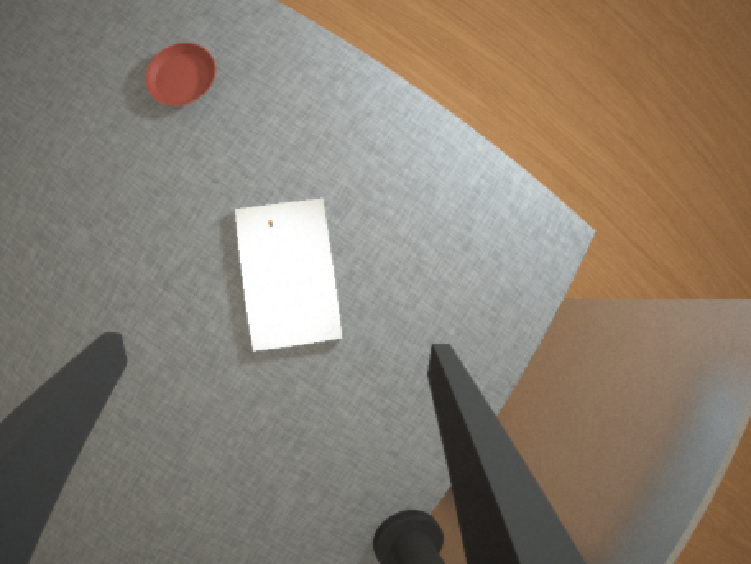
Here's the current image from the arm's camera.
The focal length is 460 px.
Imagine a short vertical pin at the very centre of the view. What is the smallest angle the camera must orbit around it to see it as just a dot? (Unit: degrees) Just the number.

12

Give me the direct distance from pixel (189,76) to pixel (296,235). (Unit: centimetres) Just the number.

24

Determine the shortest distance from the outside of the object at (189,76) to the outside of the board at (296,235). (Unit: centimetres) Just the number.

14

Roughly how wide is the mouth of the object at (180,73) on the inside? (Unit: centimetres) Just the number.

8

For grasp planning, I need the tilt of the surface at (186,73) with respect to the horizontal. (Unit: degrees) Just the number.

0

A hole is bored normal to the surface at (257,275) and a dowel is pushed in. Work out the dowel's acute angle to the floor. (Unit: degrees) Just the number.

90

